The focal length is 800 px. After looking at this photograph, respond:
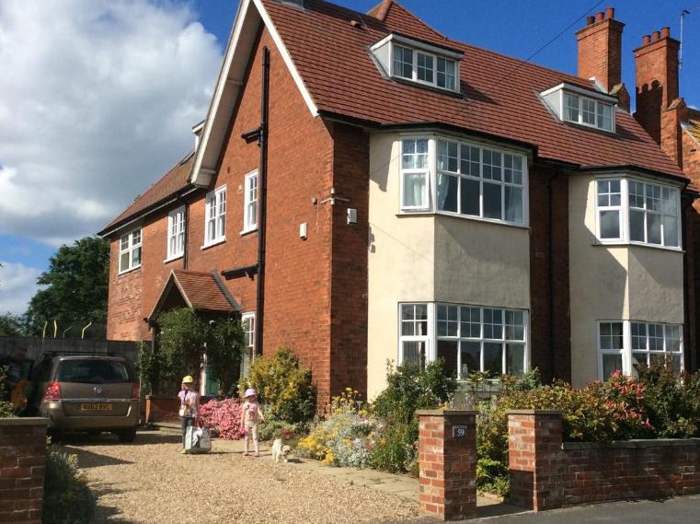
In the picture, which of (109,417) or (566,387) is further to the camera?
(109,417)

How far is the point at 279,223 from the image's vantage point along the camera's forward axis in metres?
17.4

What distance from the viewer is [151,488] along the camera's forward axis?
9891mm

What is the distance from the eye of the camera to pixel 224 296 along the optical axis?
19019mm

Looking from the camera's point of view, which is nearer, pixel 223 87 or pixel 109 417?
pixel 109 417

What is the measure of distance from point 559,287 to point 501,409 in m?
7.15

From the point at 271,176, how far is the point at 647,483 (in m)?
10.6

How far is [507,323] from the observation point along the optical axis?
16.2m

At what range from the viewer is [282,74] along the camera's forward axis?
1792 cm

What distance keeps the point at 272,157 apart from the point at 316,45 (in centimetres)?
263

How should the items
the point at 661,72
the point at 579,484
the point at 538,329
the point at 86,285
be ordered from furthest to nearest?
1. the point at 86,285
2. the point at 661,72
3. the point at 538,329
4. the point at 579,484

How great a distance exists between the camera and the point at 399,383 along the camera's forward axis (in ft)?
45.0

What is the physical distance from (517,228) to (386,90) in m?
4.07

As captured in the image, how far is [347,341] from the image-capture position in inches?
599

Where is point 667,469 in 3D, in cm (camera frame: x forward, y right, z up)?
(1089, 443, -289)

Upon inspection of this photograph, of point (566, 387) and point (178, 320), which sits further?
point (178, 320)

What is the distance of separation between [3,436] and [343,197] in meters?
10.0

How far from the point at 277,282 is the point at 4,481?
36.5 feet

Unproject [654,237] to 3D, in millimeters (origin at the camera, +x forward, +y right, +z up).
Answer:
(18241, 7026, 575)

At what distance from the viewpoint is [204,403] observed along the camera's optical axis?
1750cm

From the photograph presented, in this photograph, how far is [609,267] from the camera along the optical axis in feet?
58.3

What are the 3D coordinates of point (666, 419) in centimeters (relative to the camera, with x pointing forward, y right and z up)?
(1144, 463, -230)

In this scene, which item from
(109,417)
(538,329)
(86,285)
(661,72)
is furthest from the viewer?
(86,285)
